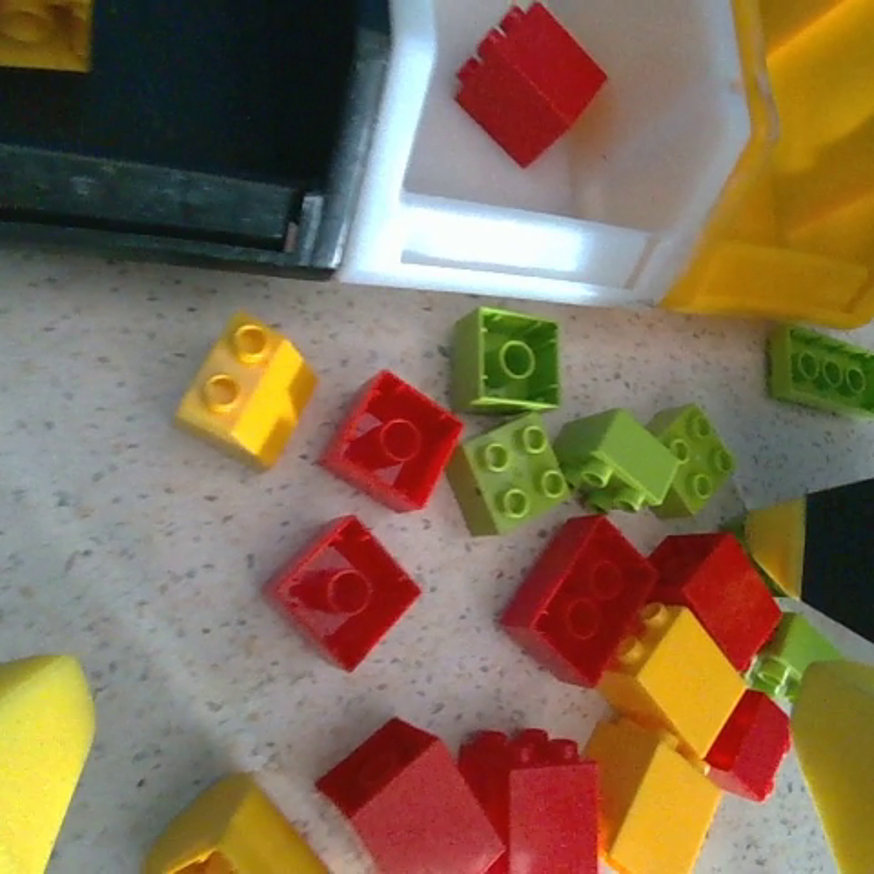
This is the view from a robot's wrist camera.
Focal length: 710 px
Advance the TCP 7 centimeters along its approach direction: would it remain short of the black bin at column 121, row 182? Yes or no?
yes
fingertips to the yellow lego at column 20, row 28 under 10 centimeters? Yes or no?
no
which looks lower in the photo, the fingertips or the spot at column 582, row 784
the spot at column 582, row 784
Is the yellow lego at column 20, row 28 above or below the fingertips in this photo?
above
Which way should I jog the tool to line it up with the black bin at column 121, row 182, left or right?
left
